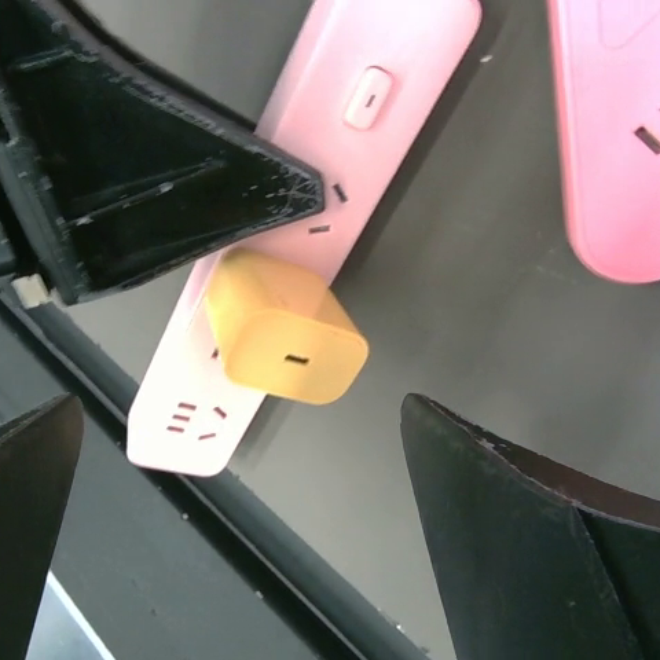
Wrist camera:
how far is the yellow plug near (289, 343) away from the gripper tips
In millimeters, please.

Around 23 mm to the yellow plug near (289, 343).

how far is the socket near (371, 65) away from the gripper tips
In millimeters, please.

Around 107 mm to the socket near (371, 65).

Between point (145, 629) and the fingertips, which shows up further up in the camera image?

The fingertips are further up in the camera image.

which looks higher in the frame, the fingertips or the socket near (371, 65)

In the frame, the socket near (371, 65) appears higher than the fingertips.

